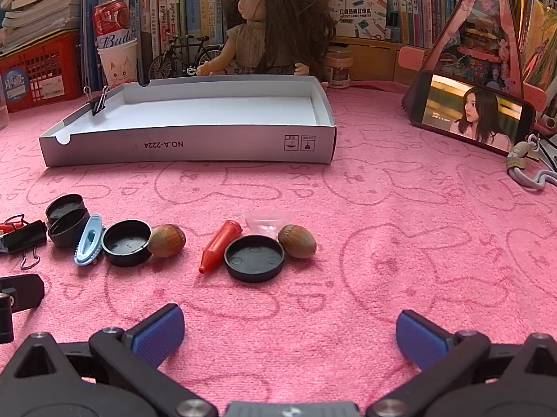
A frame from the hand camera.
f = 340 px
The breadth of the black lid at column 253, row 259 is about 3.4 cm.
distance from the doll at column 278, row 11 to the phone at column 482, row 117 is roughly 32.1 cm
The range from the camera to the doll at column 278, row 11 is 41.3 cm.
